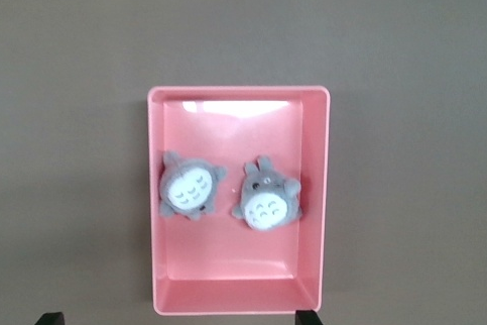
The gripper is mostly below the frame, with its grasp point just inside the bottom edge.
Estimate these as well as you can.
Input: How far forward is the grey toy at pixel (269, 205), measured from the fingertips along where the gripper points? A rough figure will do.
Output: 0.40 m
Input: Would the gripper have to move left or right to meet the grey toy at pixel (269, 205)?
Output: Right
